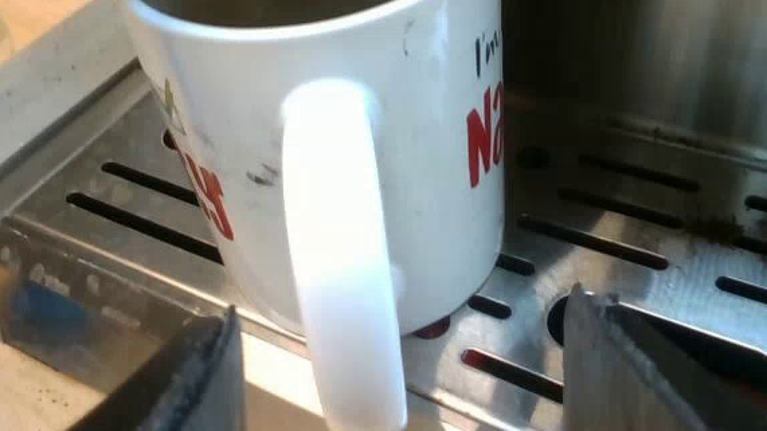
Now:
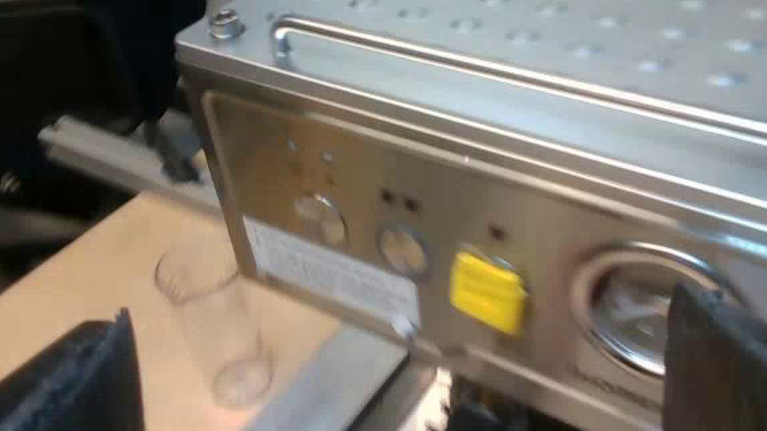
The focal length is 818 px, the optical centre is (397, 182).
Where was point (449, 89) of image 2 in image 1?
out of view
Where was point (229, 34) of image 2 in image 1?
out of view
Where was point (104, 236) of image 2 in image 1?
out of view
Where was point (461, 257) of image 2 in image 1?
out of view
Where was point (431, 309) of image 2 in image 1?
out of view
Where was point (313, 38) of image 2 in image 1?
out of view
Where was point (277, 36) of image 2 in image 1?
out of view
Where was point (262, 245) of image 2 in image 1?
out of view
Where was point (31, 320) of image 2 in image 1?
out of view
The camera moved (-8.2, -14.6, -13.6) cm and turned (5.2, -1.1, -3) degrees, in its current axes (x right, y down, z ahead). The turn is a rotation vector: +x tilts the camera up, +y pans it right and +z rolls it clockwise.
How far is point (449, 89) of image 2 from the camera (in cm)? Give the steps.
Same point in image 1: out of view, so can't triangulate
Depth by eye ≈ 21.2 cm
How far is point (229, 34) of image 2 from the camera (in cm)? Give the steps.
Same point in image 1: out of view, so can't triangulate
Depth by eye ≈ 24.7 cm
